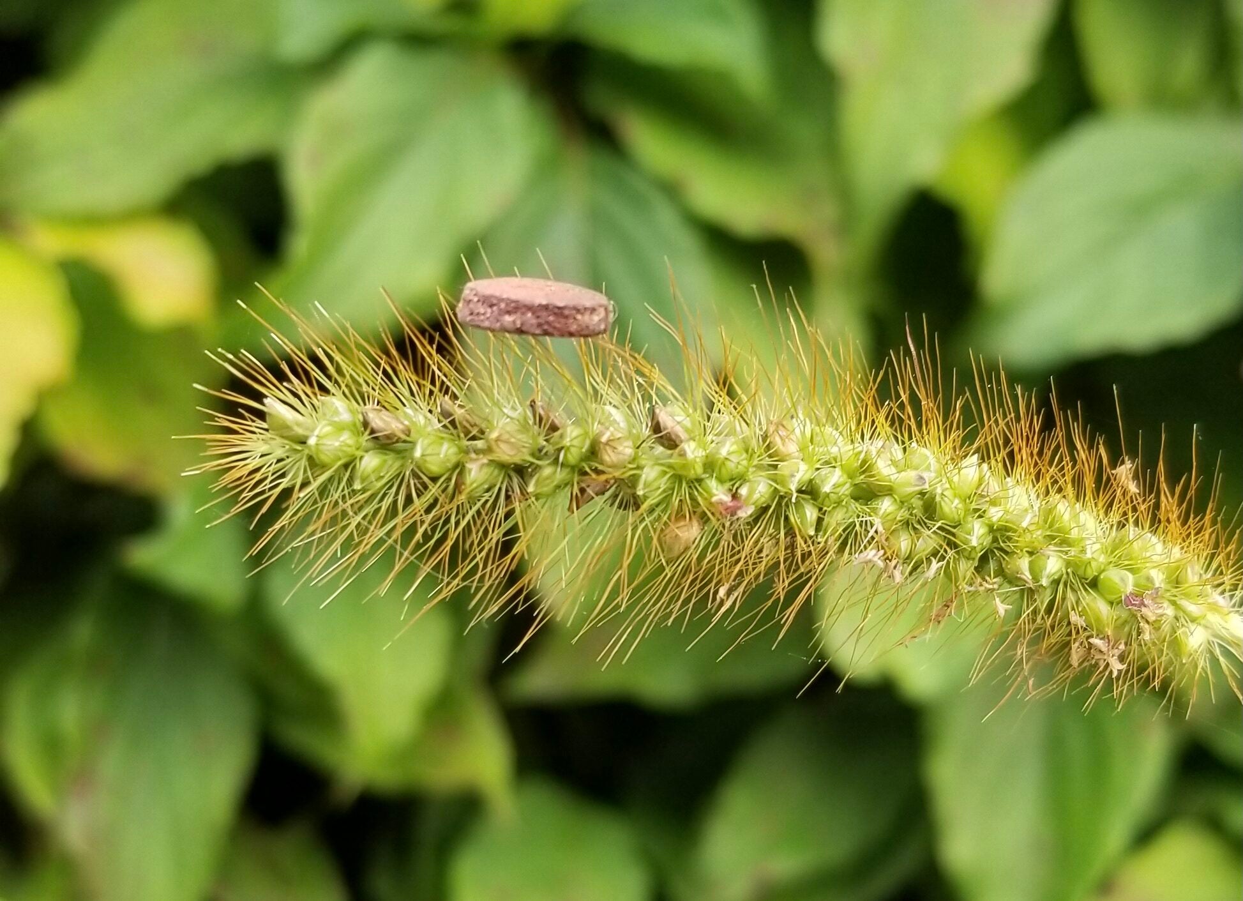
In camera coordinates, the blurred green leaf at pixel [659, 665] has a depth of 21.6 centimeters.
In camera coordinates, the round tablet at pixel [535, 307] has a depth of 11.6 centimeters.
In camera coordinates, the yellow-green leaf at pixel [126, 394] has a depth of 21.1 centimeters.
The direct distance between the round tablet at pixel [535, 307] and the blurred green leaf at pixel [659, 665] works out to 10.5 centimeters.
